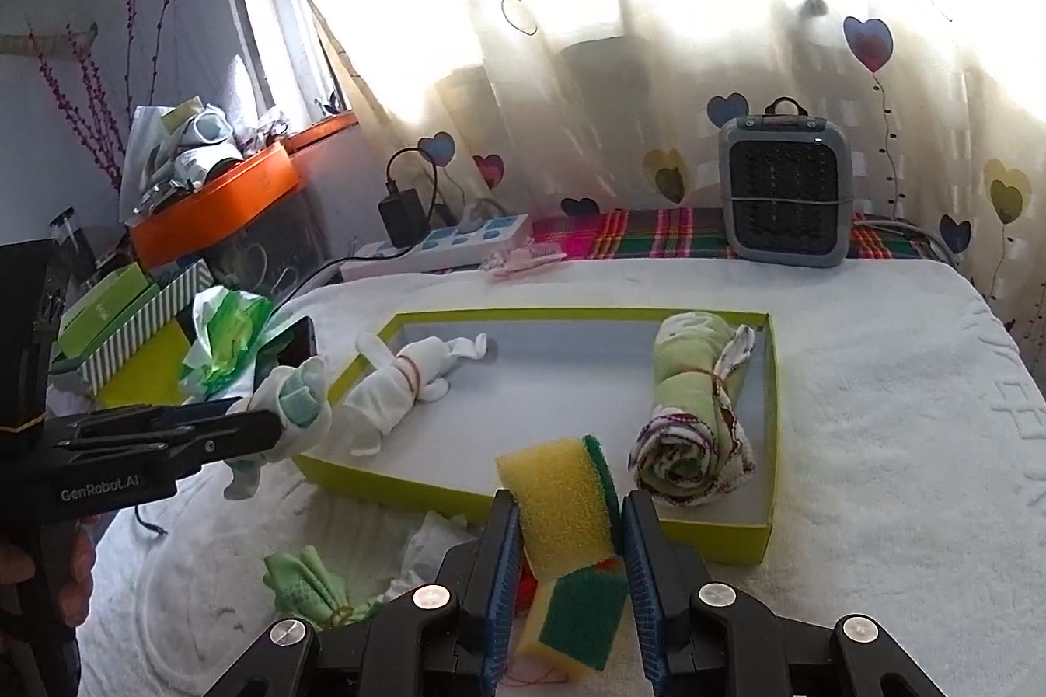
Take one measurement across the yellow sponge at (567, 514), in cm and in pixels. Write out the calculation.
Actual size ≈ 3.5 cm
Opposite edges: (544, 443), (585, 567)
Size in the image = √((585 − 544)² + (567 − 443)²) = 131 px
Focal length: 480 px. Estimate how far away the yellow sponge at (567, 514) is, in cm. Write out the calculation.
Depth = focal length × actual size ÷ size in the image = 480 × 3.5 ÷ 131 = 12.8 cm
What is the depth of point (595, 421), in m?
0.27
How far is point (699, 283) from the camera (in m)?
0.39
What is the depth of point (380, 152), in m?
0.55
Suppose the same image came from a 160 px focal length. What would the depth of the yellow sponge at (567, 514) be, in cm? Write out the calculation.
Depth = focal length × actual size ÷ size in the image = 160 × 3.5 ÷ 131 = 4.3 cm
